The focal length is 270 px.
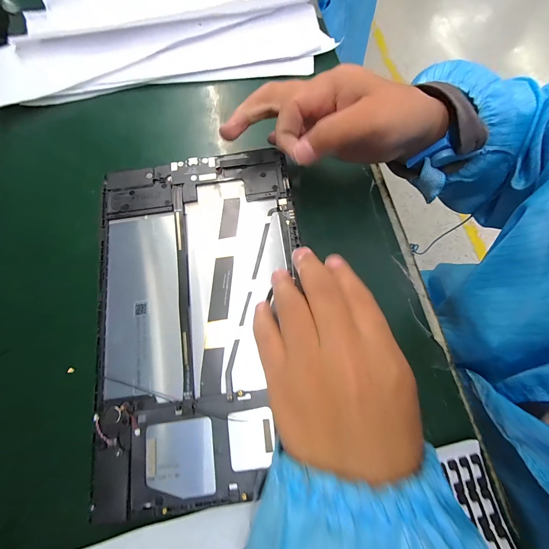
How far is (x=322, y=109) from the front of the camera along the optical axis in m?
0.17

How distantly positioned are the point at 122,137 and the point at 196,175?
12.1cm

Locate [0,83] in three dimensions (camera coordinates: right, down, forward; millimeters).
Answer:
(-276, -192, 270)

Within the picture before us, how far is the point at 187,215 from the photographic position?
0.21 meters

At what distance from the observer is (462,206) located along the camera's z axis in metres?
0.27

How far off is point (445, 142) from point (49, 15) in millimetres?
441

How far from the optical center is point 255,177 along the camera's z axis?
214mm

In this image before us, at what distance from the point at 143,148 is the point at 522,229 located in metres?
0.32

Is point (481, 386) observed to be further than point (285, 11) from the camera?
No

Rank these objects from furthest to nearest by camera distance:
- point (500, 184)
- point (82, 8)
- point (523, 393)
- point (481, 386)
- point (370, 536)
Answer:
point (82, 8) → point (500, 184) → point (481, 386) → point (523, 393) → point (370, 536)

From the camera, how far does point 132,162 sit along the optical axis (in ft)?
0.86

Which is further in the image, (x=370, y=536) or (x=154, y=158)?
(x=154, y=158)

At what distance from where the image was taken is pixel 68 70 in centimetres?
27.3

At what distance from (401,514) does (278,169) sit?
21.2 centimetres

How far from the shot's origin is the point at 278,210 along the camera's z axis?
0.21 metres

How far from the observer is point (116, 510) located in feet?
0.50

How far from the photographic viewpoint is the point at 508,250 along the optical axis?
0.565 feet

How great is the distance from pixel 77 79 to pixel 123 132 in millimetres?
72

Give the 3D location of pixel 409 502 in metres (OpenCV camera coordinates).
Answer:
(0.050, 0.084, 0.099)

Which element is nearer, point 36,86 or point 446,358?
point 446,358

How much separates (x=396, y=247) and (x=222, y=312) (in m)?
0.15

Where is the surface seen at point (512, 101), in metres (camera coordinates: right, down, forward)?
(0.168, -0.122, 0.189)

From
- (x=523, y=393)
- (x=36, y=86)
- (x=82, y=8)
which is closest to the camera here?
(x=523, y=393)
